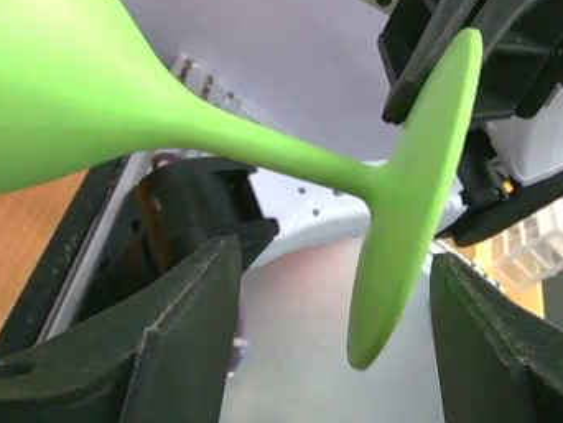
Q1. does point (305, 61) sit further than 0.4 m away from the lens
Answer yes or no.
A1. yes

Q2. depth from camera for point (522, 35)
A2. roughly 0.197 m

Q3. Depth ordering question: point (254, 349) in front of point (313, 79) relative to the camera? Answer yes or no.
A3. yes

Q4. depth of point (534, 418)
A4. roughly 0.068 m

